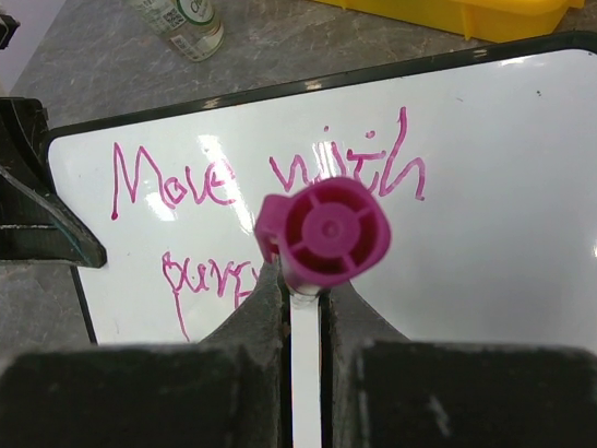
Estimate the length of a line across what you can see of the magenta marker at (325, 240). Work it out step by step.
Actual size ≈ 1.5 cm
Endpoints: (306, 188), (341, 282)
Size in the image = √((341 - 306)² + (282 - 188)²) = 100 px
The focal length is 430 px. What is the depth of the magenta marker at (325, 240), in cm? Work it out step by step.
Depth = focal length × actual size / size in the image = 430 × 1.5 / 100 = 6.5 cm
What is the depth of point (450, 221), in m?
0.169
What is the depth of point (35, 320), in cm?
41.2
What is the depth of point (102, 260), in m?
0.257
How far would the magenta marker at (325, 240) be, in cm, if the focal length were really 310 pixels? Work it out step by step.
Depth = focal length × actual size / size in the image = 310 × 1.5 / 100 = 4.7 cm
